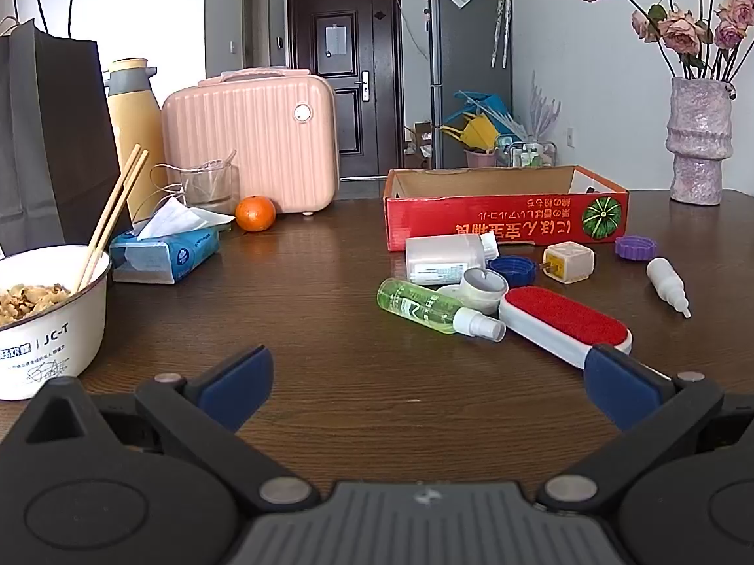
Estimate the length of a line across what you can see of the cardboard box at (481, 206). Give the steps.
Real size ≈ 32.4 cm
Opposite edges: (384, 210), (627, 201)
Apparent size = √((627 - 384)² + (210 - 201)²) = 243 px
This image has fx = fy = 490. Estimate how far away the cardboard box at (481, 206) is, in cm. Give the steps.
Distance = focal length · real size / apparent size = 490 · 32.4 / 243 = 65.3 cm
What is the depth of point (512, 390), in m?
0.335
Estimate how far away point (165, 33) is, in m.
2.573
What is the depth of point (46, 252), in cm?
39.3
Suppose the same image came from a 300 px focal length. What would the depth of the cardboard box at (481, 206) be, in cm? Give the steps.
Distance = focal length · real size / apparent size = 300 · 32.4 / 243 = 40.0 cm
